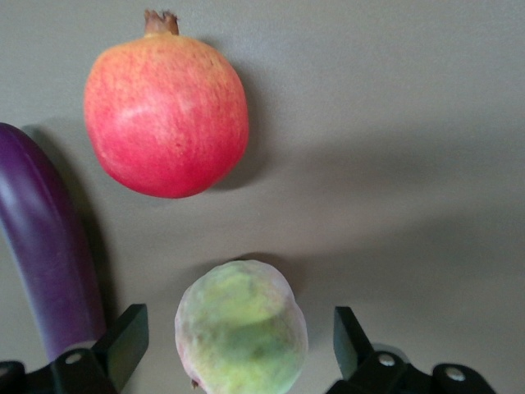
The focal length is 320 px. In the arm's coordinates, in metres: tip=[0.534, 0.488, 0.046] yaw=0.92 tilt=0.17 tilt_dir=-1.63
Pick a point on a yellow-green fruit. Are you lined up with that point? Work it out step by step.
Yellow-green fruit: at (239, 324)
Spot straight below the gripper: (243, 313)
Offset right in the image: about 0.000 m
Offset up in the image: about 0.000 m
Image right, in the arm's axes = (cos(yaw), sin(yaw)) = (cos(0.92), sin(0.92)) = (0.606, 0.796)
Image up, in the arm's axes = (-sin(yaw), cos(yaw)) = (-0.796, 0.606)
Move = offset right * image right + offset up * image up = 0.000 * (0.606, 0.796) + 0.000 * (-0.796, 0.606) = (0.000, 0.000) m
New position = tip + move = (0.534, 0.488) + (0.000, 0.000) = (0.534, 0.488) m
Length of the move = sqrt(0.000^2 + 0.000^2) = 0.000 m
Lined up (within 0.02 m)? 0.000 < 0.02, so yes
